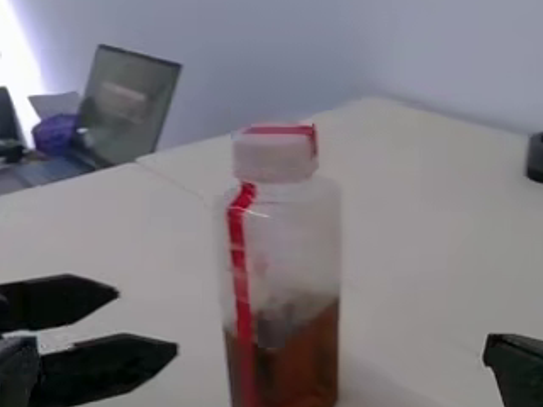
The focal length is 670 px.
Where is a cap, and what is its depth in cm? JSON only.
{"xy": [274, 153], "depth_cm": 28.4}
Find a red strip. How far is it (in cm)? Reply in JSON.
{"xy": [235, 216], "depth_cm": 29.7}
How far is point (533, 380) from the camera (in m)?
0.089
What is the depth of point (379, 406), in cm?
37.0
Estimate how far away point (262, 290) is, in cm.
30.7
